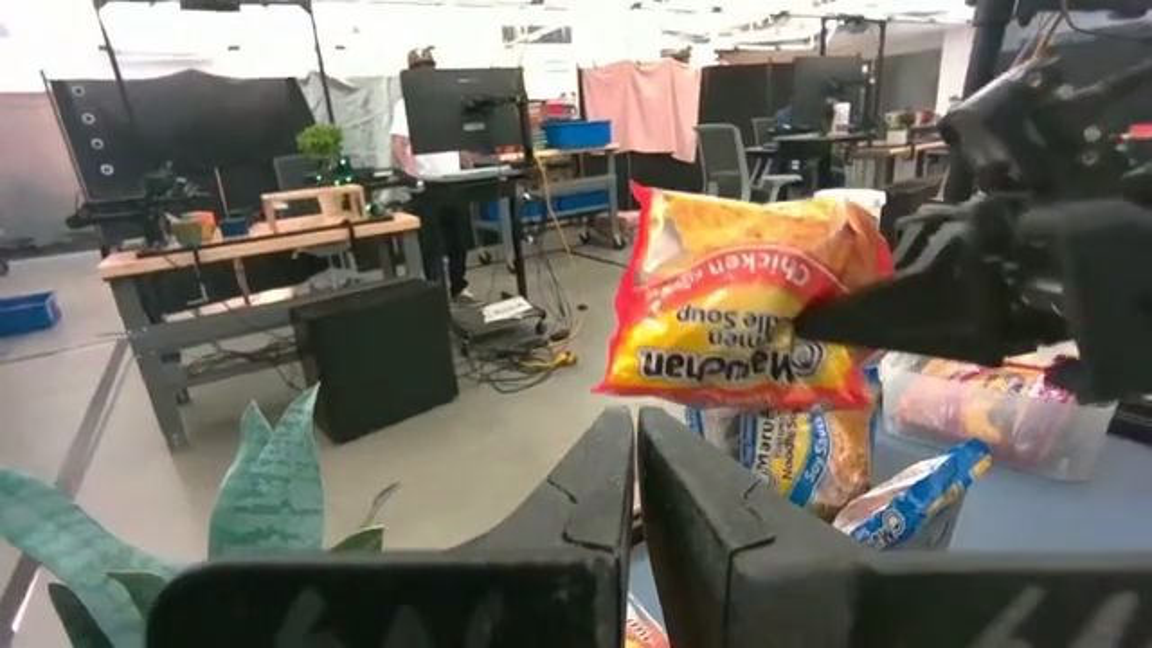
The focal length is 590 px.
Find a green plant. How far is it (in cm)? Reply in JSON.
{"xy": [321, 137], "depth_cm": 304.4}
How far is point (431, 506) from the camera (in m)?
2.06
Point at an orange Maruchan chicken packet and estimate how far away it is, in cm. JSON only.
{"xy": [738, 261], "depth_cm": 24.7}
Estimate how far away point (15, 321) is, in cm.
467.7
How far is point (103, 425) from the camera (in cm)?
294.6
